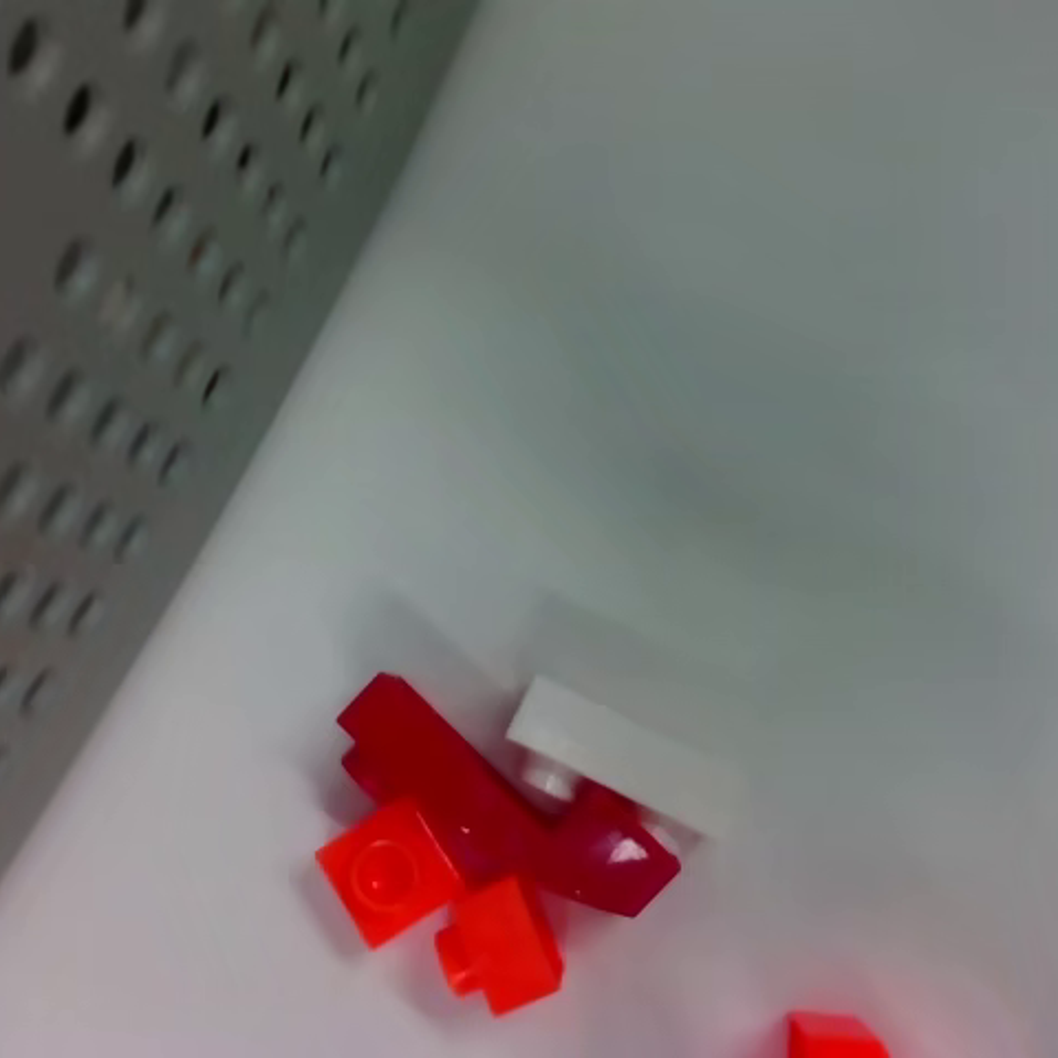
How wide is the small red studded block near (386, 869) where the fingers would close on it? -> 14 millimeters
